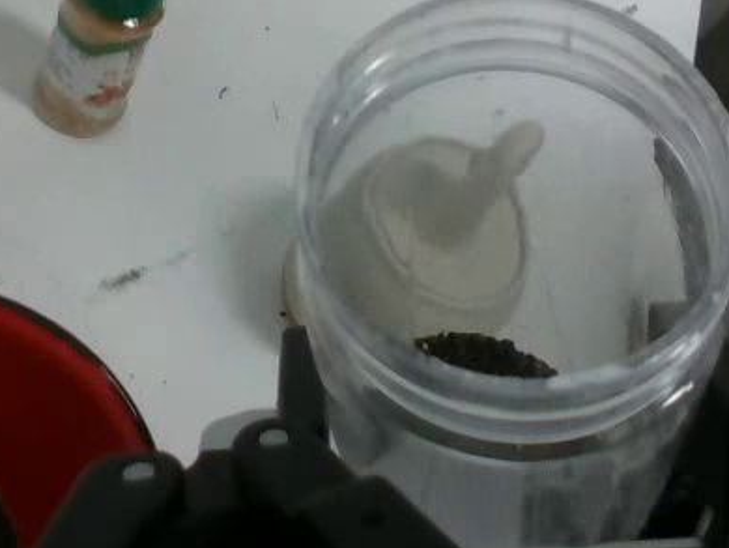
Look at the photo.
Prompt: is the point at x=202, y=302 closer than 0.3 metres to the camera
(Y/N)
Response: N

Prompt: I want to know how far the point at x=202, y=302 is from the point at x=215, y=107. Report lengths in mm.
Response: approx. 95 millimetres

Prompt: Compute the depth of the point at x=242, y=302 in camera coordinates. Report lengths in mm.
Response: approx. 452 millimetres

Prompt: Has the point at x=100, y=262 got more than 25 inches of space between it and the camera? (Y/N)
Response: N

